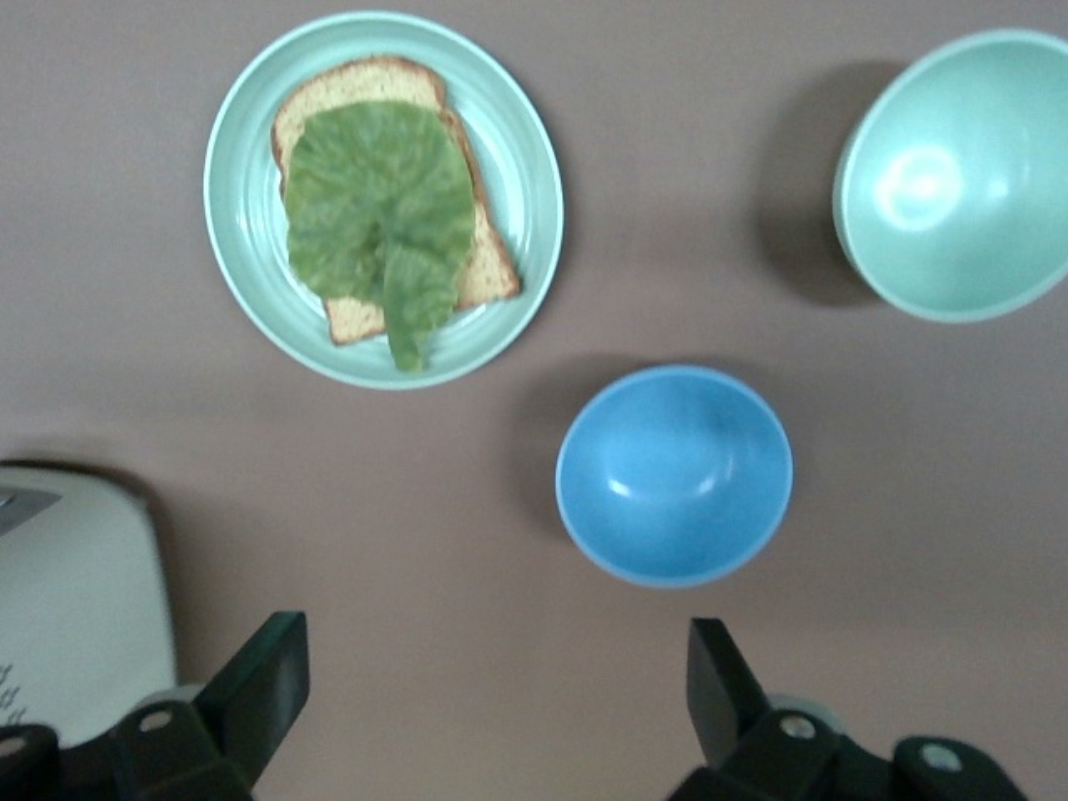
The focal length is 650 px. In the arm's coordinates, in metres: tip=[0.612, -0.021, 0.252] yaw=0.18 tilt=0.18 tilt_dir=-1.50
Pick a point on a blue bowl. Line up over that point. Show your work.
Blue bowl: pixel (673, 466)
Going straight down, the gripper lands at: (530, 396)
Error right in the image ~ 0.090 m
Error up in the image ~ -0.044 m
Image right, in the arm's axes = (cos(yaw), sin(yaw)) = (cos(0.18), sin(0.18)) = (0.984, 0.179)
Image up, in the arm's axes = (-sin(yaw), cos(yaw)) = (-0.179, 0.984)
Move = error right * image right + error up * image up = 0.090 * (0.984, 0.179) + (-0.044) * (-0.179, 0.984) = (0.096, -0.027) m
New position = tip + move = (0.612, -0.021) + (0.096, -0.027) = (0.708, -0.048) m
Distance to move = sqrt(0.096**2 + (-0.027)**2) = 0.100 m
Lined up already (within 0.02 m)? 0.100 >= 0.02, so no
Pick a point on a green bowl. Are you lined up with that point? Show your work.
Green bowl: pixel (952, 182)
Going straight down, the gripper lands at: (530, 396)
Error right in the image ~ 0.239 m
Error up in the image ~ 0.124 m
Image right, in the arm's axes = (cos(yaw), sin(yaw)) = (cos(0.18), sin(0.18)) = (0.984, 0.179)
Image up, in the arm's axes = (-sin(yaw), cos(yaw)) = (-0.179, 0.984)
Move = error right * image right + error up * image up = 0.239 * (0.984, 0.179) + 0.124 * (-0.179, 0.984) = (0.213, 0.165) m
New position = tip + move = (0.612, -0.021) + (0.213, 0.165) = (0.825, 0.144) m
Distance to move = sqrt(0.213**2 + 0.165**2) = 0.269 m
Lined up (within 0.02 m)? 0.269 >= 0.02, so no
